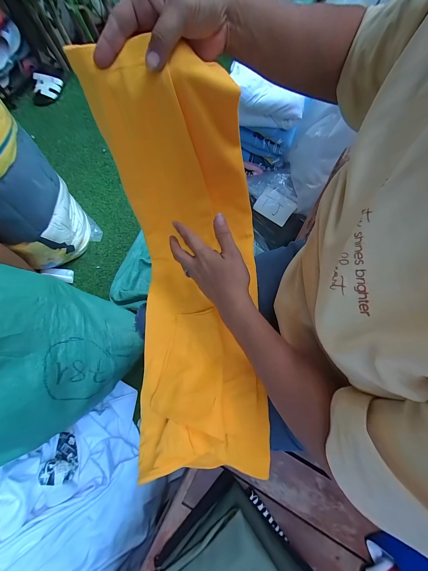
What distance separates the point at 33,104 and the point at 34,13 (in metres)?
0.41

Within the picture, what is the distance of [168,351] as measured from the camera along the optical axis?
38.1 centimetres

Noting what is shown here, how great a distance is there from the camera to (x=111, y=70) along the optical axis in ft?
0.75

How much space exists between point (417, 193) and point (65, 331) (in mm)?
648

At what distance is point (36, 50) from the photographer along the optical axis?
1.22 metres

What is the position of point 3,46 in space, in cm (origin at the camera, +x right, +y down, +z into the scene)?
(-97.0, -109.8, 104.5)

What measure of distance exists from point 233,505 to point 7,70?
1.87 meters

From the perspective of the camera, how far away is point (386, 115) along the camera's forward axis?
19.2 centimetres

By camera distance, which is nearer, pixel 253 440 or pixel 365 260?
pixel 365 260

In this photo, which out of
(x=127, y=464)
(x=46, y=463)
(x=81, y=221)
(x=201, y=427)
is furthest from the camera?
(x=81, y=221)

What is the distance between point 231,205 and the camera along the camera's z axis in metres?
0.37

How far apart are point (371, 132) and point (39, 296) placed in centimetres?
63.2

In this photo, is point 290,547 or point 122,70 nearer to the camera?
point 122,70

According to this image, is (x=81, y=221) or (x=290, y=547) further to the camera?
(x=81, y=221)

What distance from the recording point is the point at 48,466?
55.4 centimetres

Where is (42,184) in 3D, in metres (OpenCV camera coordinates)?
(-0.528, -0.310, 0.699)

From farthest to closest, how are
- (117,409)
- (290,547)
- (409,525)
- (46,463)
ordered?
(117,409) > (46,463) > (290,547) > (409,525)

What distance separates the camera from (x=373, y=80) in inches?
8.95

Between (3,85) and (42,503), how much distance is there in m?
1.71

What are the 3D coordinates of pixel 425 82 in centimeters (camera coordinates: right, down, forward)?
(16.1, -15.5, 17.3)

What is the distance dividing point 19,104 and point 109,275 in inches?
42.73

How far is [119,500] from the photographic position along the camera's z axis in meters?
0.61

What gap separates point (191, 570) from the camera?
353 millimetres
